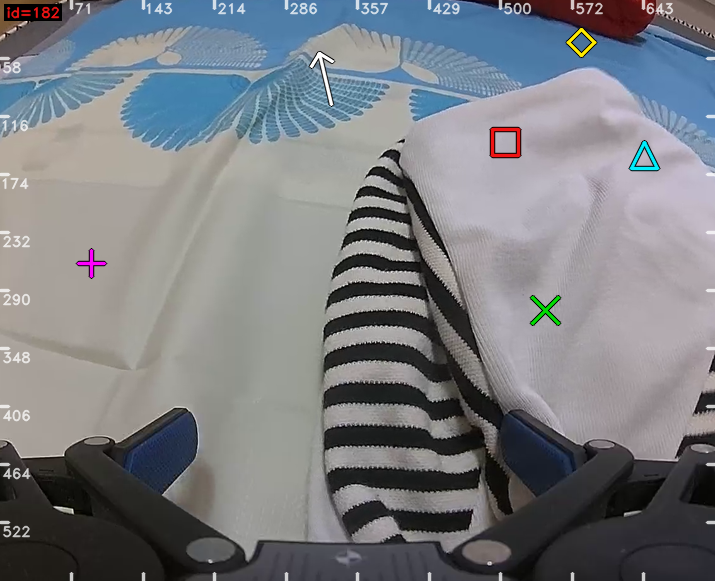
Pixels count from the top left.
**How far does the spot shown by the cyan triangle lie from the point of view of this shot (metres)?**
0.204

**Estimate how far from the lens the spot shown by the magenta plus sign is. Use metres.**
0.271

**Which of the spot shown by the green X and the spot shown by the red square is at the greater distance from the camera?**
spot shown by the red square

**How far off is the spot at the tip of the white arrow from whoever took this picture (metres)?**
0.474

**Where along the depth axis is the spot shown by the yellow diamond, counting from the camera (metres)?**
0.643

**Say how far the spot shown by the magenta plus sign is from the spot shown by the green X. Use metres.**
0.265

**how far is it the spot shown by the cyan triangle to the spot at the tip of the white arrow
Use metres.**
0.381

